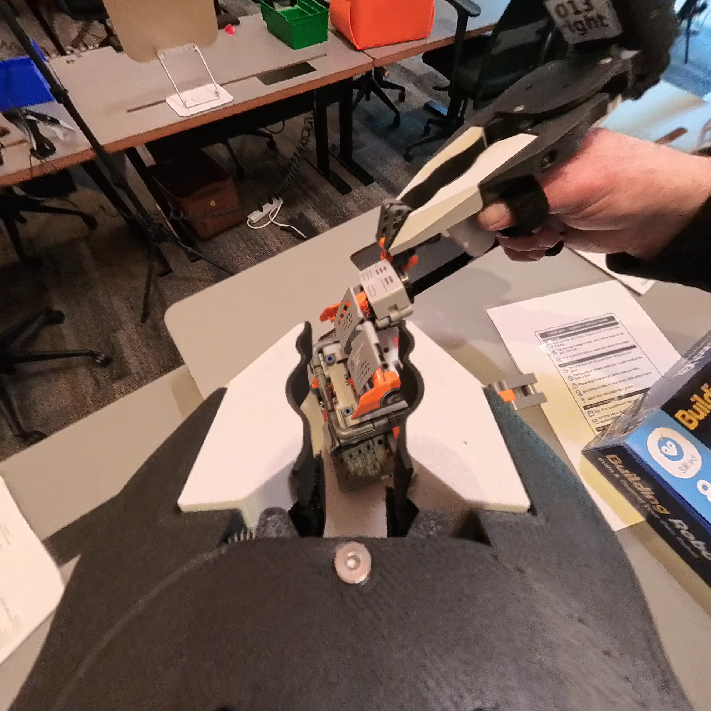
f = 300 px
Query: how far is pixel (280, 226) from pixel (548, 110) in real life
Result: 187.1 centimetres
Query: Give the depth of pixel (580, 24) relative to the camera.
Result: 17.1 centimetres
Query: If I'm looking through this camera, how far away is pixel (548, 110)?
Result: 17.0 centimetres
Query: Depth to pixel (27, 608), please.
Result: 37.3 centimetres
